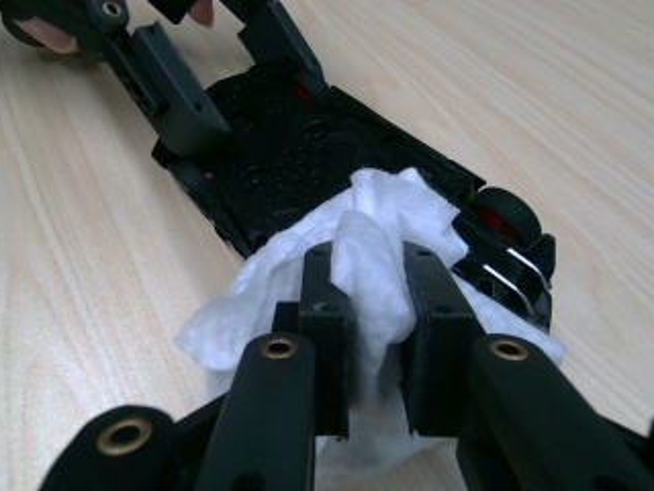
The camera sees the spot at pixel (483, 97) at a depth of 228 millimetres.
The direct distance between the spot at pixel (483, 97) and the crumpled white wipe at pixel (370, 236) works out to 175 millimetres.
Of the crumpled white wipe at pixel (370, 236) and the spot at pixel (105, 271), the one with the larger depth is the spot at pixel (105, 271).
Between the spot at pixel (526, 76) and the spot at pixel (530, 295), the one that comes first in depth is the spot at pixel (530, 295).
